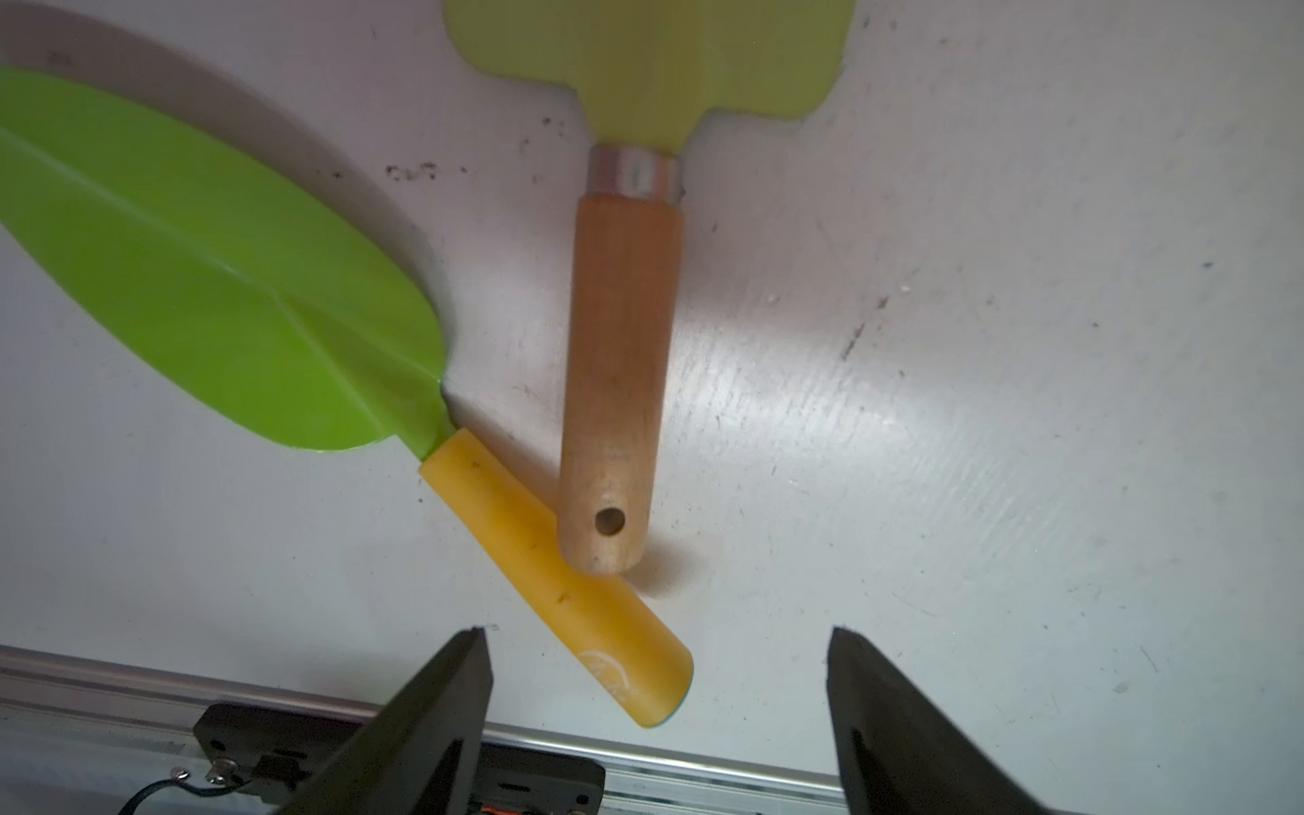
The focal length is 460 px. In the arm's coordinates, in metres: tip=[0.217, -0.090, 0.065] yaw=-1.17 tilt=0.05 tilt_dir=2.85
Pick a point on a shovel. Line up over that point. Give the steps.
Shovel: pixel (246, 293)
Going straight down, the gripper lands at: (659, 480)
Offset right in the picture ≈ -0.099 m
Offset up in the picture ≈ 0.058 m
Picture right, in the arm's axes = (cos(yaw), sin(yaw)) = (cos(-1.17), sin(-1.17)) = (0.390, -0.921)
Picture up, in the arm's axes = (-sin(yaw), cos(yaw)) = (0.921, 0.390)
Move = offset right · picture right + offset up · picture up = -0.099 · (0.390, -0.921) + 0.058 · (0.921, 0.390) = (0.015, 0.114) m
New position = tip + move = (0.217, -0.090) + (0.015, 0.114) = (0.232, 0.024) m
Length of the move = √(0.015² + 0.114²) = 0.115 m
Lined up before the move (within 0.02 m)? 0.115 ≥ 0.02, so no
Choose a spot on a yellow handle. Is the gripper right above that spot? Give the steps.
Yellow handle: pixel (636, 657)
Going straight down, the gripper lands at: (659, 480)
Offset right in the picture ≈ -0.007 m
Offset up in the picture ≈ -0.036 m
Picture right, in the arm's axes = (cos(yaw), sin(yaw)) = (cos(-1.17), sin(-1.17)) = (0.390, -0.921)
Picture up, in the arm's axes = (-sin(yaw), cos(yaw)) = (0.921, 0.390)
Move = offset right · picture right + offset up · picture up = -0.007 · (0.390, -0.921) + (-0.036) · (0.921, 0.390) = (-0.036, -0.008) m
New position = tip + move = (0.217, -0.090) + (-0.036, -0.008) = (0.181, -0.098) m
Length of the move = √((-0.036)² + (-0.008)²) = 0.037 m
Lined up (within 0.02 m)? 0.037 ≥ 0.02, so no
